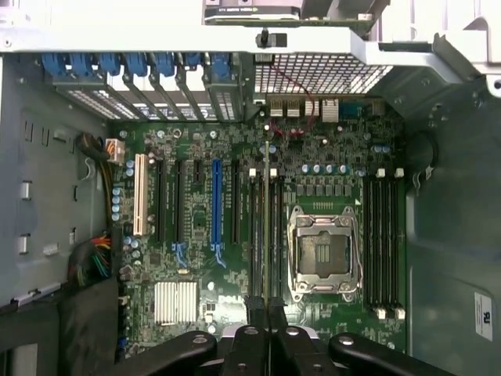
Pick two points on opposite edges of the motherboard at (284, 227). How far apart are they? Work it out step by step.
True size: about 30.4 cm
Edges: (124, 230), (404, 225)
Size in pixels = sqrt((404 - 124)^2 + (230 - 225)^2) = 280 px
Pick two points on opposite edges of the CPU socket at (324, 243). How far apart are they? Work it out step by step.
True size: about 8.3 cm
Edges: (324, 215), (324, 293)
Size in pixels = 293 - 215 = 78 px
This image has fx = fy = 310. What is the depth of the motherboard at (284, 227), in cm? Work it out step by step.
Distance = focal length * true size / size in pixels = 310 * 30.4 / 280 = 33.7 cm
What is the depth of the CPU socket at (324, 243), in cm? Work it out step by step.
Distance = focal length * true size / size in pixels = 310 * 8.3 / 78 = 33.0 cm
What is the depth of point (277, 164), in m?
0.338
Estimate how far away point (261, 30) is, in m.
0.192
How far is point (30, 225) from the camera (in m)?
0.222
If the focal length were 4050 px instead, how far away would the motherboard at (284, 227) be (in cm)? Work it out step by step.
Distance = focal length * true size / size in pixels = 4050 * 30.4 / 280 = 439.7 cm
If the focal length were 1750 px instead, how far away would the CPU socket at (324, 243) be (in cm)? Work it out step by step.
Distance = focal length * true size / size in pixels = 1750 * 8.3 / 78 = 186.2 cm
